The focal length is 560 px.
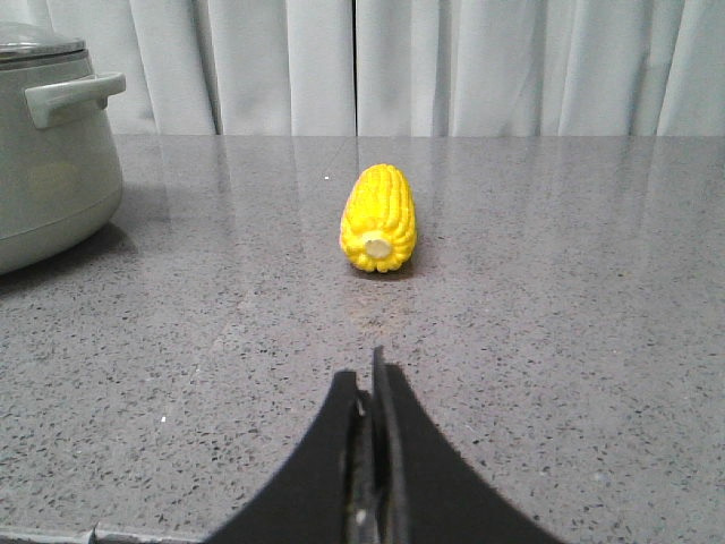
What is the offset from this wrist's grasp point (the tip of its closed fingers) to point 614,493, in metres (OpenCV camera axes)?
(0.090, 0.054, 0.089)

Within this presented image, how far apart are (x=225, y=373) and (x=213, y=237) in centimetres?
18.8

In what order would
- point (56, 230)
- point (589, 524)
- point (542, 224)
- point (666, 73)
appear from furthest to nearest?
point (666, 73), point (542, 224), point (56, 230), point (589, 524)

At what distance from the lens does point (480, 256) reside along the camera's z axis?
39.9 cm

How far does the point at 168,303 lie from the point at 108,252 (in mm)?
108

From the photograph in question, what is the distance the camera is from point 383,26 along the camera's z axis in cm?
70.7

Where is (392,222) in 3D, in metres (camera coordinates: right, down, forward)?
(0.021, -0.023, 0.353)

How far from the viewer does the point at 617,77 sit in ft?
2.300

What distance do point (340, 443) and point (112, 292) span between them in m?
0.318

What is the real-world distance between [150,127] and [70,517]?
0.689 meters

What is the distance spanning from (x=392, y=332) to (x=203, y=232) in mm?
213

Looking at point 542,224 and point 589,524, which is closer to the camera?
point 589,524

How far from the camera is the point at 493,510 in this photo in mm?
66

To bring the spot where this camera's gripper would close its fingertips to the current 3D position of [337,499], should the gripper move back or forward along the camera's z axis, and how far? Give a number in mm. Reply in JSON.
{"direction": "back", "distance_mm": 47}

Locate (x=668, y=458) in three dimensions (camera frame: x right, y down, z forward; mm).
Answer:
(122, 78, 221)

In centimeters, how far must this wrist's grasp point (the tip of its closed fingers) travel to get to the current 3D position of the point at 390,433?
3.1

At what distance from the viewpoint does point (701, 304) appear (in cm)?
33.0

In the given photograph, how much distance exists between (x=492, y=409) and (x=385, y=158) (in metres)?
0.450

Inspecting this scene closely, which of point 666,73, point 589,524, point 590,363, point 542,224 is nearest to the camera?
point 589,524

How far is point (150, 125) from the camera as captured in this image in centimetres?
79.9

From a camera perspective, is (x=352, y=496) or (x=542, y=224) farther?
(x=542, y=224)

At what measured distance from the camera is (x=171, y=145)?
737mm

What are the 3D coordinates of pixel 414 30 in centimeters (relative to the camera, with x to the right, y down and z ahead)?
(7.0, -28.8, 70.6)

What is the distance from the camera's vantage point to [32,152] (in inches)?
13.78

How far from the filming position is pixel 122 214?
497 millimetres

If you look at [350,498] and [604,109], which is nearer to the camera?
[350,498]

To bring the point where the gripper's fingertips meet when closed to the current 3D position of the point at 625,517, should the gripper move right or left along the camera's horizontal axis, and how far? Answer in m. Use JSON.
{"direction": "right", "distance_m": 0.090}
